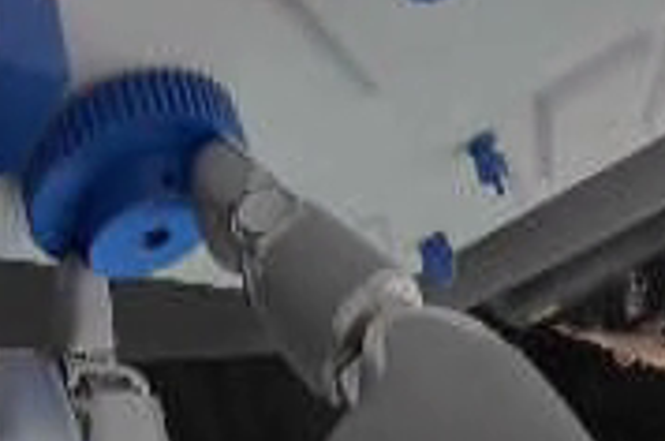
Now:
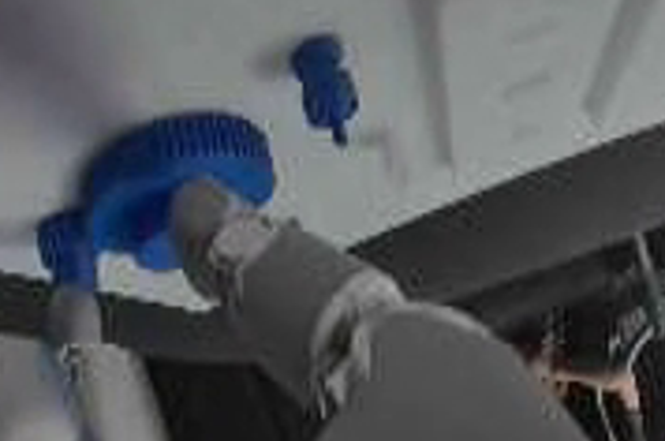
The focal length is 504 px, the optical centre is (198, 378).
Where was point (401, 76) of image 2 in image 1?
[524, 135]
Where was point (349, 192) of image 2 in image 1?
[478, 210]
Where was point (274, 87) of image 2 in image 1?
[454, 155]
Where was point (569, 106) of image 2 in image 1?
[629, 126]
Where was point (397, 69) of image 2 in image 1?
[523, 132]
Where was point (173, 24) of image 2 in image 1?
[415, 133]
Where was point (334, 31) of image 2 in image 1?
[492, 122]
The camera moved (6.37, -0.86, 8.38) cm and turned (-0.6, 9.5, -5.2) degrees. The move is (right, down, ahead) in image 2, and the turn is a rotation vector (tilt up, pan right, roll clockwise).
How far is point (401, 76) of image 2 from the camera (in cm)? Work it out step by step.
In image 1: (524, 135)
Lens distortion: too large to triangulate
Depth by eye ≈ 12.9 cm
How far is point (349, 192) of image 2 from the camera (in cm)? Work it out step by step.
In image 1: (478, 210)
Lens distortion: too large to triangulate
Depth by eye ≈ 20.1 cm
